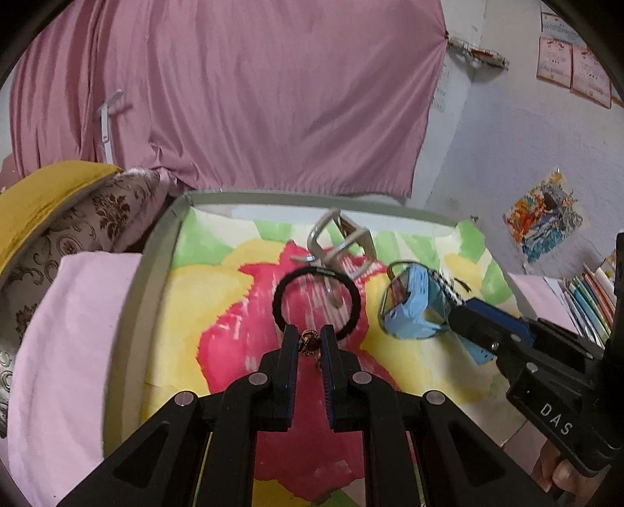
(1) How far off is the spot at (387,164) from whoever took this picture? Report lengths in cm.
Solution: 106.3
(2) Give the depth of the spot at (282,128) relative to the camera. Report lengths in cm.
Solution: 91.2
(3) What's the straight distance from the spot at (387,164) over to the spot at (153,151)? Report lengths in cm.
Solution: 113.3
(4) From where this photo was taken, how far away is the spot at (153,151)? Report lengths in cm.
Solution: 83.1
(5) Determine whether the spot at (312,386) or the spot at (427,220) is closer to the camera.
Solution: spot at (312,386)
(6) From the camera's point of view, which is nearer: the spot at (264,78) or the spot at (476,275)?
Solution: spot at (476,275)
